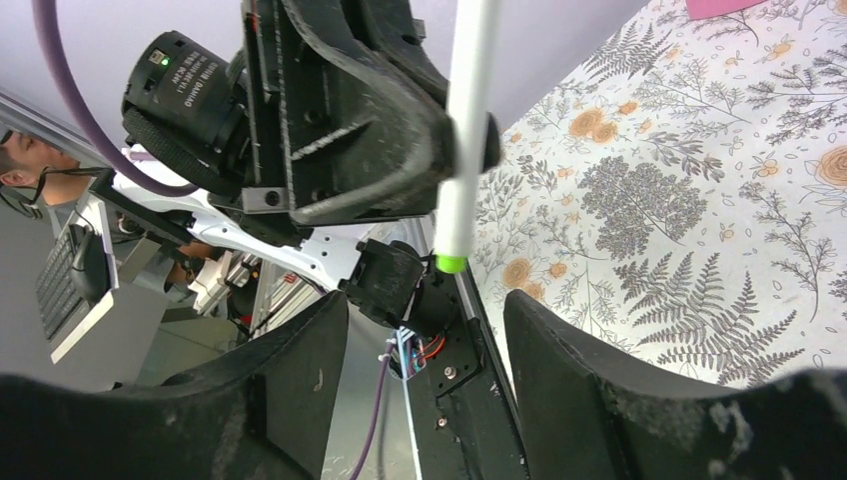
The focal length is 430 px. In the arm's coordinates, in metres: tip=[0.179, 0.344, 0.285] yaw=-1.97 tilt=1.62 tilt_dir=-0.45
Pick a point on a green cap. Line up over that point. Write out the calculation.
Green cap: at (448, 264)
Spot straight below the gripper: (706, 474)
Gap right in the picture ≈ 0.025 m (measured parallel to the ground, though from here the point appears left of the landing spot)
Gap up in the picture ≈ -0.010 m (measured parallel to the ground, though from here the point appears above the landing spot)
Picture right, in the arm's axes = (cos(yaw), sin(yaw)) = (cos(-1.97), sin(-1.97)) = (-0.389, -0.921)
Picture up, in the arm's axes = (-sin(yaw), cos(yaw)) = (0.921, -0.389)
Move = gap right * picture right + gap up * picture up = 0.025 * (-0.389, -0.921) + (-0.010) * (0.921, -0.389) = (-0.019, -0.019) m
Goal = tip + move = (0.179, 0.344) + (-0.019, -0.019) = (0.160, 0.325) m
Length of the move = sqrt((-0.019)^2 + (-0.019)^2) = 0.027 m
Already lined up (within 0.02 m)? 0.027 >= 0.02, so no
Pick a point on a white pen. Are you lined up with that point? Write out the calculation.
White pen: at (448, 227)
Spot straight below the gripper: (706, 474)
Gap right in the picture ≈ 0.033 m (measured parallel to the ground, though from here the point appears left of the landing spot)
Gap up in the picture ≈ -0.007 m (measured parallel to the ground, though from here the point appears above the landing spot)
Picture right, in the arm's axes = (cos(yaw), sin(yaw)) = (cos(-1.97), sin(-1.97)) = (-0.389, -0.921)
Picture up, in the arm's axes = (-sin(yaw), cos(yaw)) = (0.921, -0.389)
Move = gap right * picture right + gap up * picture up = 0.033 * (-0.389, -0.921) + (-0.007) * (0.921, -0.389) = (-0.019, -0.028) m
Goal = tip + move = (0.179, 0.344) + (-0.019, -0.028) = (0.160, 0.316) m
Length of the move = sqrt((-0.019)^2 + (-0.028)^2) = 0.034 m
Lined up (within 0.02 m)? 0.034 >= 0.02, so no
